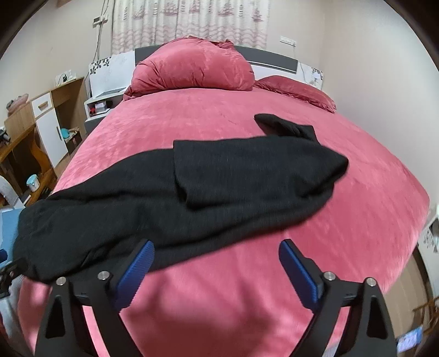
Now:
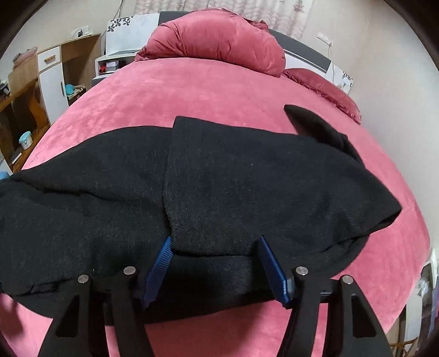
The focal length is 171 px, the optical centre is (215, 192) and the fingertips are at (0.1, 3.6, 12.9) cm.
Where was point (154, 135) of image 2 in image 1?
[162, 153]
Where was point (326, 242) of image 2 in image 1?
[290, 196]
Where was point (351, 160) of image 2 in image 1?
[305, 142]
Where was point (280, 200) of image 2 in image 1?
[252, 176]
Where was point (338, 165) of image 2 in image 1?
[295, 147]
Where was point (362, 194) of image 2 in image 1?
[314, 160]
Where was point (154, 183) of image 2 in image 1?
[168, 179]
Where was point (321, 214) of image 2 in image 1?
[281, 180]
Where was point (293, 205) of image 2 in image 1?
[261, 178]
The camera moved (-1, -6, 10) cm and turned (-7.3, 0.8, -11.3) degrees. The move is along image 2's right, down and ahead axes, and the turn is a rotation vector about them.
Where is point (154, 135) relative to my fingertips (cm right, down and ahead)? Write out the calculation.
Same point in image 1: (162, 153)
Lens distortion: small
Without the rotation = (162, 153) rotated by (7.3, -0.8, 11.3) degrees = (168, 119)
Parallax in y = 119 - 135 = -16 px
Pixels from centre = 119 - 192 = -73 px
Depth = (focal length · move down - pixels from centre · move ahead) / parallax = (171 · (-6) - (-73) · 10) / (-16) = (-1026 - (-730)) / (-16) = -296 / (-16) = 18.5 cm
Right of the camera ≈ -7.2 cm
Down from the camera ≈ -6.8 cm
Offset = (right, down, depth) - fingertips = (-7.2, -6.8, 18.5) - (0.1, 3.6, 12.9) = (-7.3, -10.4, 5.6) cm
Is that point where the fingertips would close? no
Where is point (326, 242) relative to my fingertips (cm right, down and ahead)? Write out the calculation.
Same point in image 1: (290, 196)
Lens distortion: too large to triangulate
Depth by eye ≈ 15.2 cm
Right of the camera ≈ 12.2 cm
Down from the camera ≈ 5.5 cm
Offset = (right, down, depth) - fingertips = (12.2, 5.5, 15.2) - (0.1, 3.6, 12.9) = (12.1, 1.9, 2.3) cm
Is that point where the fingertips would close? no
